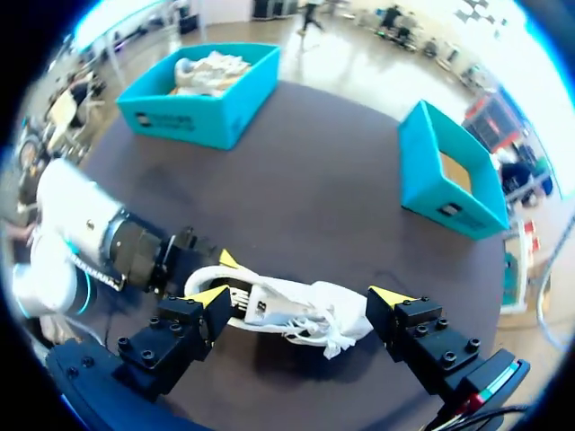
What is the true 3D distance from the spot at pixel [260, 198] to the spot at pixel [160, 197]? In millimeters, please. 222 mm.
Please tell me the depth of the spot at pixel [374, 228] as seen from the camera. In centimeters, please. 37 cm.
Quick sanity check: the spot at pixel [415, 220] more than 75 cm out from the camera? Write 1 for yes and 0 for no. 0
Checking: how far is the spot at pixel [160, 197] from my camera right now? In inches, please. 13 in.
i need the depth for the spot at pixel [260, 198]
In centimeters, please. 35 cm.
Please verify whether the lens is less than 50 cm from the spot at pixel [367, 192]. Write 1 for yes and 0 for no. 1
